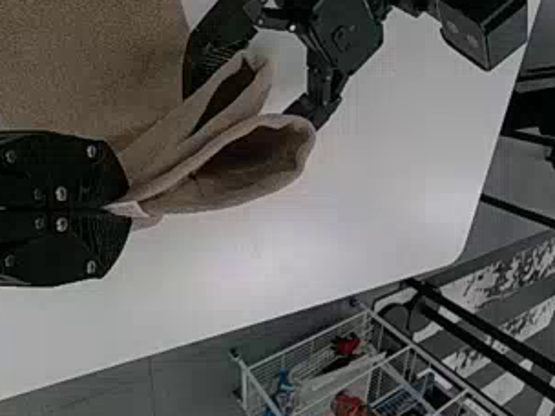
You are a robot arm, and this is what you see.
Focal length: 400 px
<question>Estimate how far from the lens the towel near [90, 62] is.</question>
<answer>Approximately 33.3 centimetres</answer>
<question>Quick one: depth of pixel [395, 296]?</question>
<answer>Approximately 225.4 centimetres</answer>
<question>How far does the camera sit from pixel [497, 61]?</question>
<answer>Approximately 24.8 centimetres</answer>
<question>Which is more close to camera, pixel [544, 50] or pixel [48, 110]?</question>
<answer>Pixel [48, 110]</answer>
